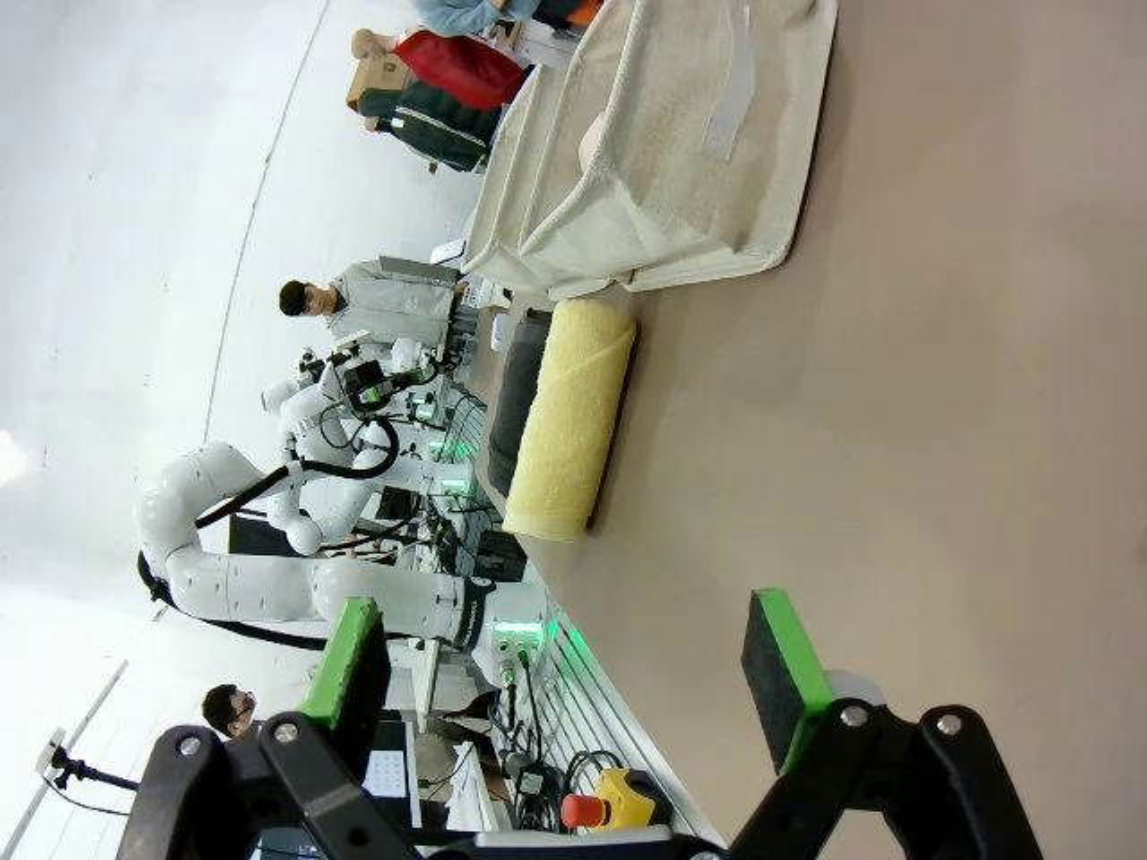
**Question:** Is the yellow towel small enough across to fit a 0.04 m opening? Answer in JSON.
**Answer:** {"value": false}

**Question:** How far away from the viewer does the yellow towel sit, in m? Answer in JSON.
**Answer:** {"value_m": 0.556}

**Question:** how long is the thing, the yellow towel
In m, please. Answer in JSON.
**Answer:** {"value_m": 0.212}

